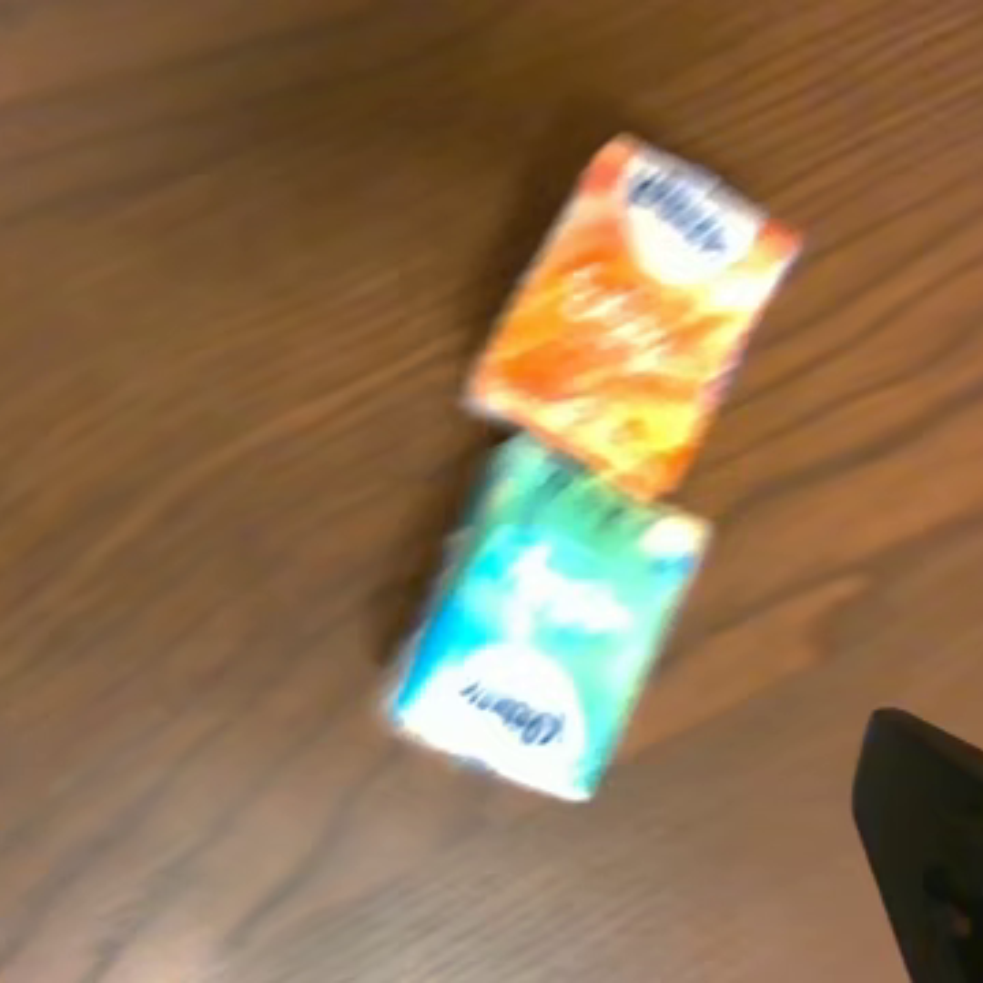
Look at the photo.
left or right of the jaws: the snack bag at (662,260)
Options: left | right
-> right
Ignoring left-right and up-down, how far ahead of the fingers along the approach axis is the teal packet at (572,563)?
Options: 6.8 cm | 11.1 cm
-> 11.1 cm
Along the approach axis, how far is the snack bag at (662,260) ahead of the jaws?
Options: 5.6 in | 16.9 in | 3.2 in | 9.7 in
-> 5.6 in
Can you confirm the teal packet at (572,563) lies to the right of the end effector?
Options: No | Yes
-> Yes
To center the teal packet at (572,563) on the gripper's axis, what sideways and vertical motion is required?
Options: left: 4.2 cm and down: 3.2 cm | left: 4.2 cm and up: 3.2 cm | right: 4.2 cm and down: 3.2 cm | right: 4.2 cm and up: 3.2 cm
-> right: 4.2 cm and down: 3.2 cm
